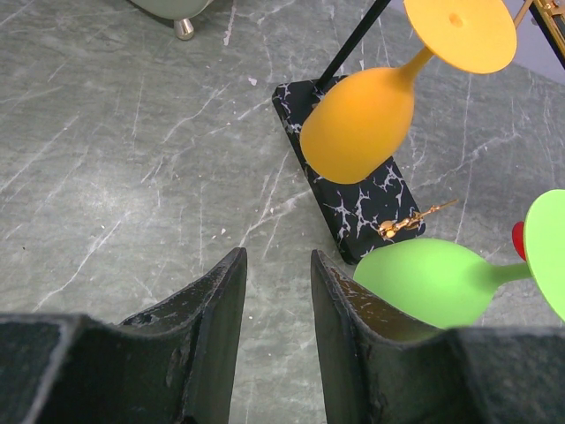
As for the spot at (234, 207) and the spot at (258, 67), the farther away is the spot at (258, 67).
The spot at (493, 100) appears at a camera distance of 67.6 centimetres.
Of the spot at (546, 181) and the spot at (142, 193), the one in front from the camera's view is the spot at (142, 193).
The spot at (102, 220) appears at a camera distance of 35.7 centimetres.
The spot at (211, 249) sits 38.7 centimetres from the camera.
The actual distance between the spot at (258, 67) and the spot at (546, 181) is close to 58.3 centimetres.
